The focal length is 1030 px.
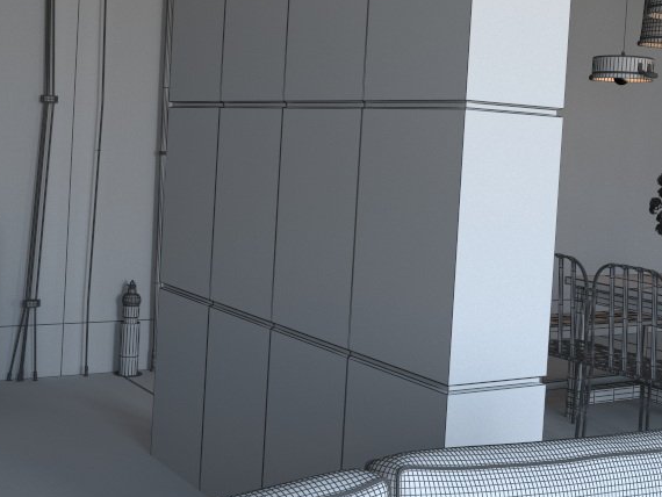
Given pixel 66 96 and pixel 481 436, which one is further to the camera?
pixel 66 96

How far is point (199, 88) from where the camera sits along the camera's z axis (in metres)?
4.34

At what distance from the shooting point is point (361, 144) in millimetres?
3344

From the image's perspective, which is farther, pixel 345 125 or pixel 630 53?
pixel 630 53

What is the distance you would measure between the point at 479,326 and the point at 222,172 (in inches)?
59.8

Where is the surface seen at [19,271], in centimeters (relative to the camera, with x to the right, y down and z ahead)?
(-180, 13, 592)

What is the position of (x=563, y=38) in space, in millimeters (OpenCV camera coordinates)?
(703, -634, 3099)

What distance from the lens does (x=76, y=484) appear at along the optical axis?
170 inches

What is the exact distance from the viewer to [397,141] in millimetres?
3185

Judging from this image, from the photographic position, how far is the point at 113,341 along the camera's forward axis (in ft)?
20.7

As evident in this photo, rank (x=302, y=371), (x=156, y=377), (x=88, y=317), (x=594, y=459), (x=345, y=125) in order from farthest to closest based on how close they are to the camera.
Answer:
(x=88, y=317), (x=156, y=377), (x=302, y=371), (x=345, y=125), (x=594, y=459)

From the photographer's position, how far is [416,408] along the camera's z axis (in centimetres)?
313

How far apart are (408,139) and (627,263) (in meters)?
6.07

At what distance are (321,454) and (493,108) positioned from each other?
1.35 meters

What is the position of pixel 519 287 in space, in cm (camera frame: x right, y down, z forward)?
(56, 11, 311)

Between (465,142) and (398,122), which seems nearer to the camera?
(465,142)

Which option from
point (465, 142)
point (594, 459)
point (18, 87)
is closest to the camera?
point (594, 459)

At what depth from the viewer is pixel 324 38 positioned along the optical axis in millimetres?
3524

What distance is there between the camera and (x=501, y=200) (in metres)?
3.03

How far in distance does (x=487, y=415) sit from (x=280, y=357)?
0.95 meters

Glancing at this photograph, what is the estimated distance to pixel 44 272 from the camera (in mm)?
6007

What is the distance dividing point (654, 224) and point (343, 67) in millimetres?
6121

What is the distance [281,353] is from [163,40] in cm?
308
